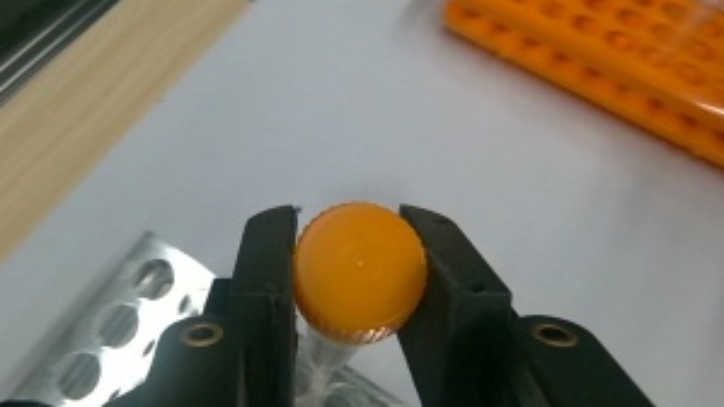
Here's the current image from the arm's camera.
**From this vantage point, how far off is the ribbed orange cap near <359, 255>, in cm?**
about 8.0 cm

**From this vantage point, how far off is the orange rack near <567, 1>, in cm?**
about 33.2 cm

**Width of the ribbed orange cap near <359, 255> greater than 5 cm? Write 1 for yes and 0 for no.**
0

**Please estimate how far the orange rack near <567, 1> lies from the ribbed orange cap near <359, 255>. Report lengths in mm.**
about 332 mm

